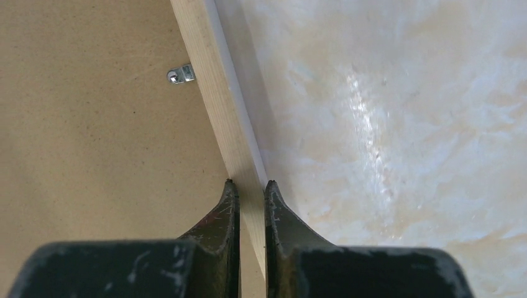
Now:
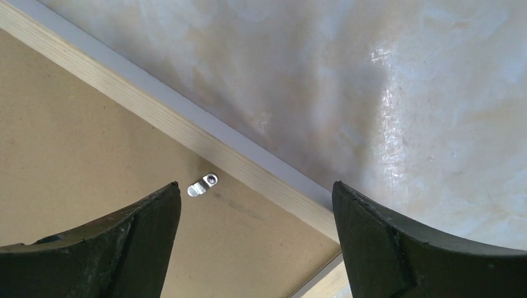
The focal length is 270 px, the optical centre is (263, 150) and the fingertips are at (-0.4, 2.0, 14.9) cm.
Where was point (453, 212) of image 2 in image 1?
[420, 138]
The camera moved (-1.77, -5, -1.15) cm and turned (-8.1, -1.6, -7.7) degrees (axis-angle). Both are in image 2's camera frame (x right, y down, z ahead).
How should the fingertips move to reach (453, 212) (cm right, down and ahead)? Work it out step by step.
Match in image 1: (420, 138)
Lens distortion: small
Corrected for the turn = (420, 138) rotated by (8.1, 1.6, 7.7) degrees = (435, 121)
Parallax in y = 121 - 212 = -91 px
Pixels from centre = 121 - 150 = -29 px
Depth = (focal length · move down - pixels from centre · move ahead) / parallax = (270 · (-5) - (-29) · (-1.15)) / (-91) = (-1350 - 33.35) / (-91) = -1383.35 / (-91) = 15.2 cm
Right of the camera = (x - centre x) · depth / focal length = (453 - 263) · 15.2 / 270 = 10.7 cm
Down from the camera = (y - centre y) · depth / focal length = (212 - 150) · 15.2 / 270 = 3.5 cm
Offset = (right, down, depth) - fingertips = (10.7, 3.5, 15.2) - (-0.4, 2.0, 14.9) = (11.1, 1.5, 0.3) cm
Is that point where the fingertips would close? no
